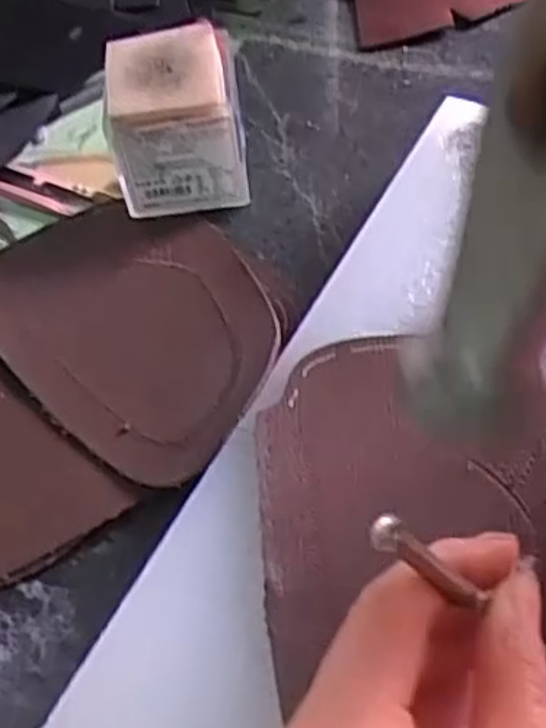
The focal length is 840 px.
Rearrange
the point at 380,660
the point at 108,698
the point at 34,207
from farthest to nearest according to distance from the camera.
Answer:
1. the point at 34,207
2. the point at 108,698
3. the point at 380,660

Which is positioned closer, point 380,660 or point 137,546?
point 380,660

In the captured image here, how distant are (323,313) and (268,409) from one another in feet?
0.149

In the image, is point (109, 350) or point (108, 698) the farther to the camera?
point (109, 350)

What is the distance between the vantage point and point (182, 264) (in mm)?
351

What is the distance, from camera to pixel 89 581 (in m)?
0.288

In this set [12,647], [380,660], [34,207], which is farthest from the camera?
[34,207]

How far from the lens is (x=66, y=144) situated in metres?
0.458

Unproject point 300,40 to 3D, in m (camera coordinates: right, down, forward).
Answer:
(0.015, -0.170, 0.443)

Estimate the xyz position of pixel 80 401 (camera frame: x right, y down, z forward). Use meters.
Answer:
(-0.072, 0.014, 0.318)

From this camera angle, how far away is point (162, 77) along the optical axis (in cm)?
34.6

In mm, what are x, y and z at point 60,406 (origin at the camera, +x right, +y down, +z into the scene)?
(-80, 16, 318)

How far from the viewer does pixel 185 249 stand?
0.354 m

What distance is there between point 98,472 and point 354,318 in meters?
0.107

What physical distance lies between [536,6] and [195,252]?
25.1cm

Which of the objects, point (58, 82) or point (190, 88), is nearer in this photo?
point (190, 88)

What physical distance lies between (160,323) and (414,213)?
0.109 metres

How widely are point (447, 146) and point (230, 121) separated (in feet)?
0.295

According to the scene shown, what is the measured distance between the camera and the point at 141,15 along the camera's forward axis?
0.488 metres

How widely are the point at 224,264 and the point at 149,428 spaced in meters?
0.080

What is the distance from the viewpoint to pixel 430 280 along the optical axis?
309 millimetres

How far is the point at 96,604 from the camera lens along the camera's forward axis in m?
0.284

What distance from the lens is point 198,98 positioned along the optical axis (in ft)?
1.110
